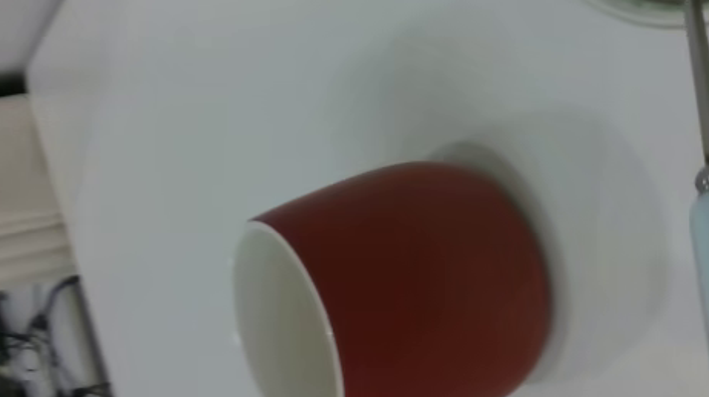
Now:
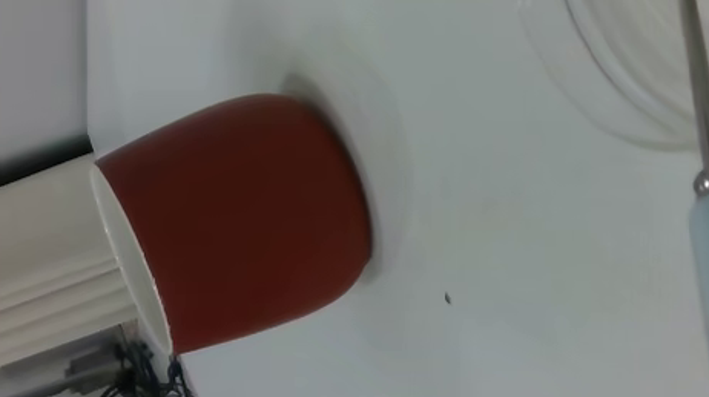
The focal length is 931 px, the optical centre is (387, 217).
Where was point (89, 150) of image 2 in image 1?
[20, 91]
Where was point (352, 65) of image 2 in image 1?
[596, 170]
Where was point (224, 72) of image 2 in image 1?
[334, 100]
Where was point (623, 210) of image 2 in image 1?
out of view
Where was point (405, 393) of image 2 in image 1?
out of view
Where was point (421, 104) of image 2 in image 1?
out of view
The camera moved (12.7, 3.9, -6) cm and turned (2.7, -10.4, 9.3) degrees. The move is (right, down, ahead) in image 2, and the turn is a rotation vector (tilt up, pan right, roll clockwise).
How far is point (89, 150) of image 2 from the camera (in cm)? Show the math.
Match in image 1: (20, 91)
Lens distortion: small
Corrected for the turn = (20, 91) rotated by (-2.7, 10.4, -9.3) degrees = (194, 185)
Parallax in x = 194 - 89 = 105 px
Pixels from centre = 194 - 387 = -193 px
Depth = (focal length * move right - pixels from centre * move ahead) / parallax = (931 * 12.7 - (-193) * (-6)) / 105 = (11823.7 - 1158) / 105 = 10665.7 / 105 = 101.6 cm
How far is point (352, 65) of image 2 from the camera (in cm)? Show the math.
Match in image 1: (596, 170)
Lens distortion: small
Corrected for the turn = (596, 170) rotated by (-2.7, 10.4, -9.3) degrees = (774, 163)
Parallax in x = 774 - 352 = 422 px
Pixels from centre = 774 - 387 = 387 px
Depth = (focal length * move right - pixels from centre * move ahead) / parallax = (931 * 12.7 - 387 * (-6)) / 422 = (11823.7 - (-2322)) / 422 = 14145.7 / 422 = 33.5 cm
